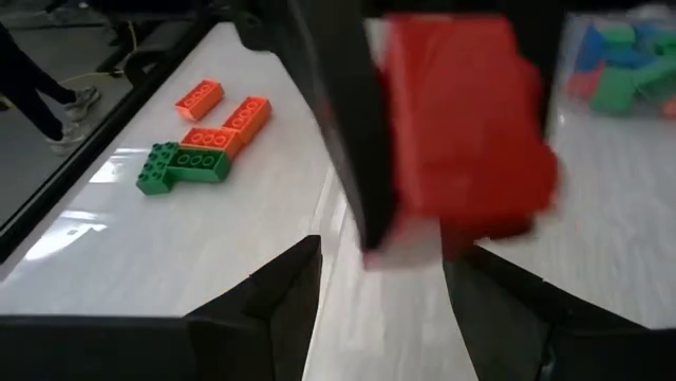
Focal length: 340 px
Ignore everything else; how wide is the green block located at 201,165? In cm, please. 3.8 cm
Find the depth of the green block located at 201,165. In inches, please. 15.1 in
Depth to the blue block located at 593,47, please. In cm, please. 33.8 cm
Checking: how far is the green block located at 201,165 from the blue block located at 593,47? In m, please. 0.427 m
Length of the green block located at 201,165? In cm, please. 7.2 cm
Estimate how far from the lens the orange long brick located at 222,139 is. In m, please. 0.402 m
